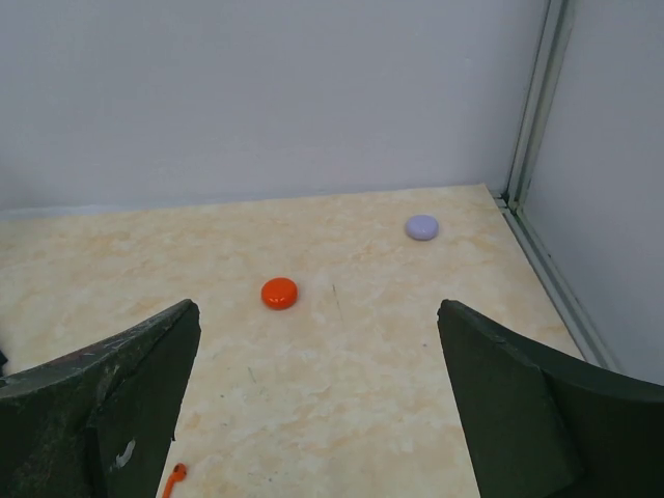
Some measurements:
(1) Out of the spot at [466, 50] and the spot at [206, 219], which one is the farther away?
A: the spot at [466, 50]
B: the spot at [206, 219]
Solution: B
(2) Pick the farther one: the spot at [48, 129] or the spot at [317, 436].
A: the spot at [48, 129]
B: the spot at [317, 436]
Solution: A
(3) For this photo, is the spot at [341, 182] or the spot at [117, 454] closer to the camera?
A: the spot at [117, 454]
B: the spot at [341, 182]
Solution: A
